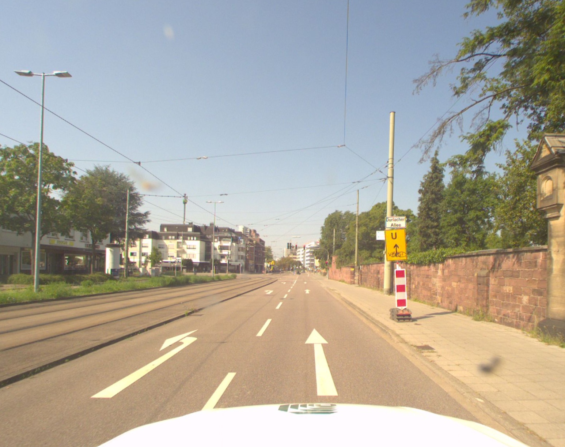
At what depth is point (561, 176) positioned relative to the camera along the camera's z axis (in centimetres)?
678

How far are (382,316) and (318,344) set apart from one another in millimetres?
4083

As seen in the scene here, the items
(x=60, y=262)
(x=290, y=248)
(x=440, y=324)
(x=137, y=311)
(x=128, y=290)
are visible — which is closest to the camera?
(x=440, y=324)

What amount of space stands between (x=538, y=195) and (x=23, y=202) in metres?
29.3

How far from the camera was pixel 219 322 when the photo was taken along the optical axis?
10.5m

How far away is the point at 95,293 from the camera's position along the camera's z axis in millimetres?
19079

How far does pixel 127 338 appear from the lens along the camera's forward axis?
804 centimetres

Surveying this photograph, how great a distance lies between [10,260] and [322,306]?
38.4 metres

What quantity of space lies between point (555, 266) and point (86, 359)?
908 centimetres

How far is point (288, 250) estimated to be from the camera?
202 ft

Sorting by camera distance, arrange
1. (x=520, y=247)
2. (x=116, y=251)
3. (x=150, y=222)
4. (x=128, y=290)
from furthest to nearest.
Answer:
(x=150, y=222), (x=116, y=251), (x=128, y=290), (x=520, y=247)

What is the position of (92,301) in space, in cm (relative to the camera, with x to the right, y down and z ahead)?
(-870, 359, 1656)

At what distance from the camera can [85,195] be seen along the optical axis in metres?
29.8

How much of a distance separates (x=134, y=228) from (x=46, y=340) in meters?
64.6

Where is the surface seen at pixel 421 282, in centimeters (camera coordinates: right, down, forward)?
(620, 260, 1519)

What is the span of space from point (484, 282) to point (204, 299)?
13601 millimetres

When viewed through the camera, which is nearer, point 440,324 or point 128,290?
point 440,324

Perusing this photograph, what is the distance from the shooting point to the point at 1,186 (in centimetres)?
2517

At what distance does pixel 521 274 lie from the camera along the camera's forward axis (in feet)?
26.2

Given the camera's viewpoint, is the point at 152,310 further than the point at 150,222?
No

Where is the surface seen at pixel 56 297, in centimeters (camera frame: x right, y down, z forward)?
(-1002, 330, 1617)

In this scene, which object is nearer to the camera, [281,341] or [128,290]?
[281,341]

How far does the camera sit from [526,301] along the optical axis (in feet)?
25.4
